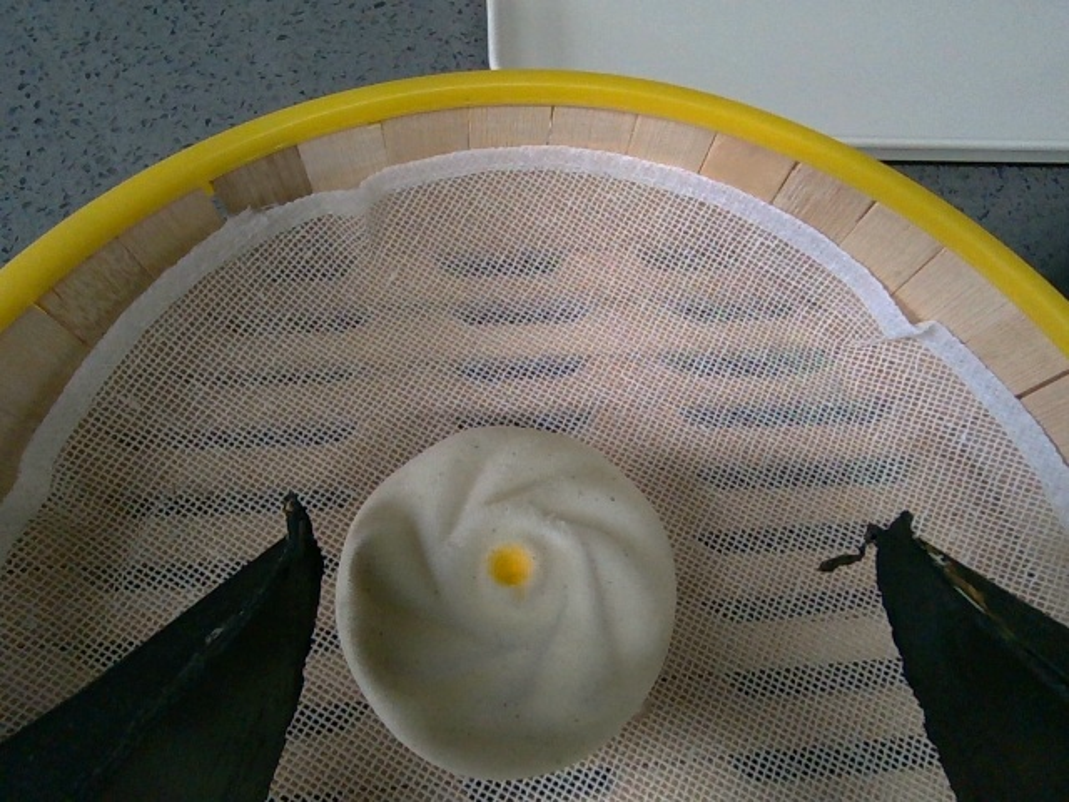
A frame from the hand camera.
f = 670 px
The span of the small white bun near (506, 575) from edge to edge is 5 centimeters.
